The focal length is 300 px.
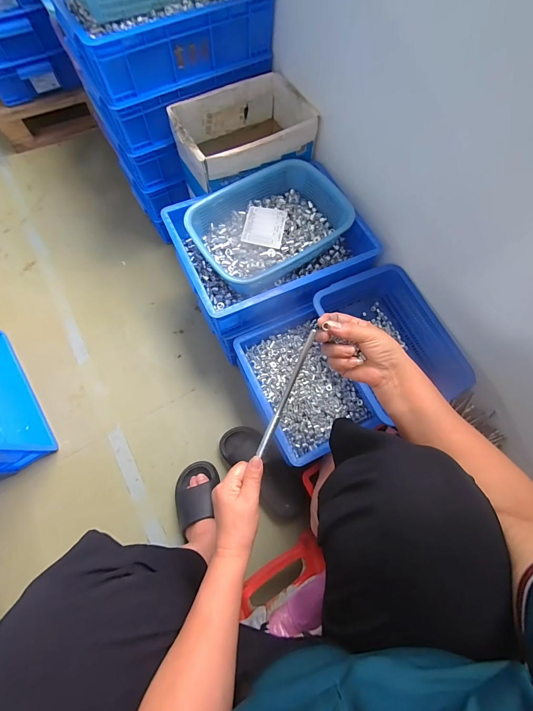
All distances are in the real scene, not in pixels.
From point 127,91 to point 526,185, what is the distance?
76.2 cm

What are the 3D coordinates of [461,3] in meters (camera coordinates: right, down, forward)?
(0.260, -0.468, 0.405)

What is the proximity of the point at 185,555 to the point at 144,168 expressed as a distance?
0.892 metres

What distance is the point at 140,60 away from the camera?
0.611m

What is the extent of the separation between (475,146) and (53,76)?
1368 mm

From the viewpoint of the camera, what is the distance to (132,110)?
67.0 centimetres

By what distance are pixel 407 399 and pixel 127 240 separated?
101.6 centimetres

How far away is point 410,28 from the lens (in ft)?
1.542

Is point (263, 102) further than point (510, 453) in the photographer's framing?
Yes

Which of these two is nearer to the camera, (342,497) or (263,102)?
(342,497)

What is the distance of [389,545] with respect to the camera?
10.60 inches

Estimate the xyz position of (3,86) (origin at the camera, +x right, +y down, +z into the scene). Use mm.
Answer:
(-871, -892, 1008)

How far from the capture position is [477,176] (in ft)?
1.606

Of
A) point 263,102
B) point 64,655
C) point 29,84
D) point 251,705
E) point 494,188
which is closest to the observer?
point 251,705

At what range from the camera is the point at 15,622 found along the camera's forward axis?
0.316m

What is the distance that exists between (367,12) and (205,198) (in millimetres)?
415

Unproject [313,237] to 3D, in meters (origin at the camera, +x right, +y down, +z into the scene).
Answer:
(0.108, -0.273, 0.704)

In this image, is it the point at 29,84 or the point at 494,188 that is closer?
the point at 494,188

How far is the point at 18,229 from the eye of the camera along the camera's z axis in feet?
3.276

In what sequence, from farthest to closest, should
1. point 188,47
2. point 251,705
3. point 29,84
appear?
point 29,84 → point 188,47 → point 251,705

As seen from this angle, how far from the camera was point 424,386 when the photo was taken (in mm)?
387

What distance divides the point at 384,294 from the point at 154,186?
0.685 m

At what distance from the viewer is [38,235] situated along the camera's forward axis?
1.003m
